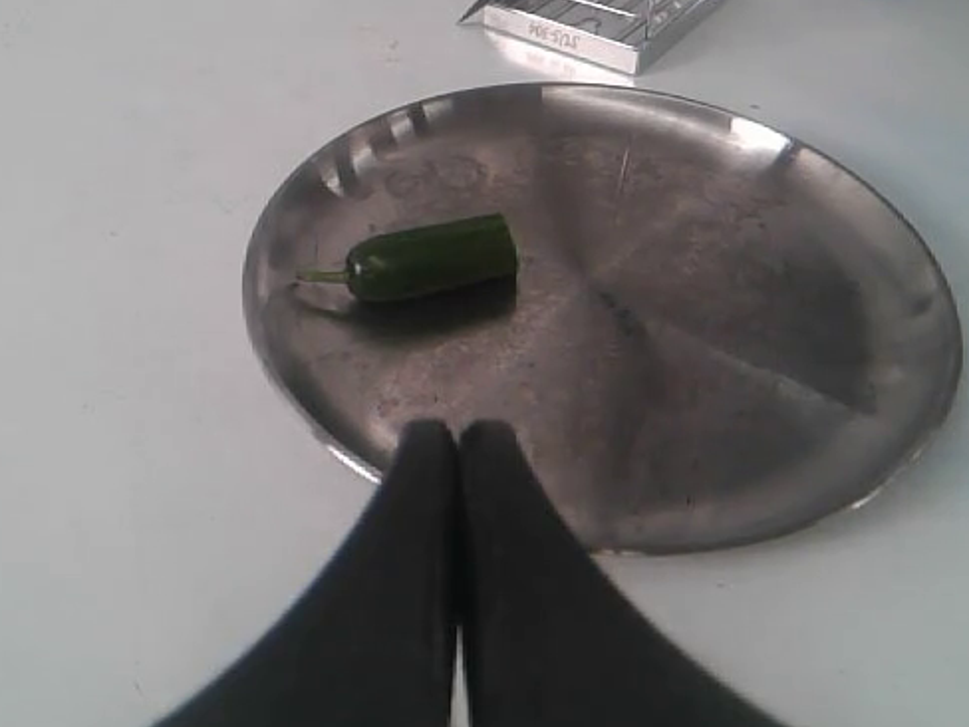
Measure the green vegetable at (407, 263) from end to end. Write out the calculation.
Real size ~ 7.6 cm
Edges: (315, 281), (514, 244)
Apparent size = sqrt((514 - 315)**2 + (281 - 244)**2) = 202 px
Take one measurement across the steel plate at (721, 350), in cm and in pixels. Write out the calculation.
Real size ~ 25.1 cm
Edges: (270, 202), (940, 421)
Apparent size = sqrt((940 - 270)**2 + (421 - 202)**2) = 705 px
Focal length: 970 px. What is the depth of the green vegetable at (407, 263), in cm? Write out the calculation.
Distance = focal length * real size / apparent size = 970 * 7.6 / 202 = 36.5 cm
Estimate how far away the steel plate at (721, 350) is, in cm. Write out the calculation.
Distance = focal length * real size / apparent size = 970 * 25.1 / 705 = 34.5 cm
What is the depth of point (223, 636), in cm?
26.1
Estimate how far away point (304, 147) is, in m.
0.459
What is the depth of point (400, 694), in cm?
6.5
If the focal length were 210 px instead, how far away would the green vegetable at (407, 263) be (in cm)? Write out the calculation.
Distance = focal length * real size / apparent size = 210 * 7.6 / 202 = 7.9 cm
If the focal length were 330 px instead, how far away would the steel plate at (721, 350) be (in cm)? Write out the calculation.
Distance = focal length * real size / apparent size = 330 * 25.1 / 705 = 11.7 cm
